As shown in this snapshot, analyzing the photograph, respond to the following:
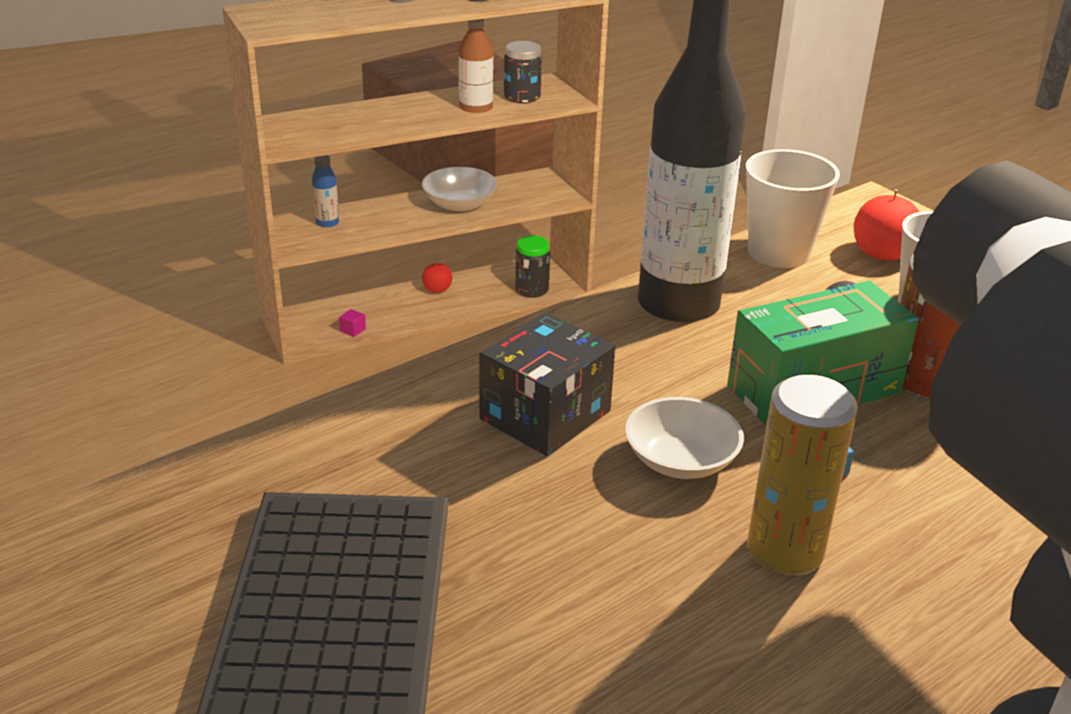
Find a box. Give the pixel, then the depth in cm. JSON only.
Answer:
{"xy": [545, 383], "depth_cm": 87.6}

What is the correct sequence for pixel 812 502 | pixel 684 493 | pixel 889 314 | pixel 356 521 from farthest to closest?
pixel 889 314 → pixel 684 493 → pixel 356 521 → pixel 812 502

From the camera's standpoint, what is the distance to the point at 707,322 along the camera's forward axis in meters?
1.068

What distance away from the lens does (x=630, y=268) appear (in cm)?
267.4

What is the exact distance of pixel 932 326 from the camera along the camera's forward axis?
0.941 metres

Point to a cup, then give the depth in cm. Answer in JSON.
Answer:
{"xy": [786, 209], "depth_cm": 110.5}

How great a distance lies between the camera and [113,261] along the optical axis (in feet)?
8.676

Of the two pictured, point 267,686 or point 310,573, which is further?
point 310,573

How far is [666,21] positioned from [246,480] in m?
3.439

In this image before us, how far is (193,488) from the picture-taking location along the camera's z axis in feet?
2.848

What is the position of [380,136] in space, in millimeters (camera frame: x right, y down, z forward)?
(-282, -401, 2185)

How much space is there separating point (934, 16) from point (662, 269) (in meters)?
3.518

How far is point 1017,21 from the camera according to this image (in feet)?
13.511

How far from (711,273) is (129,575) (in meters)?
0.537

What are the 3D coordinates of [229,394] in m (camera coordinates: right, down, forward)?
(-0.574, 0.070, 2.255)

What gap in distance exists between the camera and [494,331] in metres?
1.047

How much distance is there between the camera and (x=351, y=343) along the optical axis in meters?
2.387

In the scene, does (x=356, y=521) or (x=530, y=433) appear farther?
(x=530, y=433)

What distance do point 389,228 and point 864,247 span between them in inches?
52.66
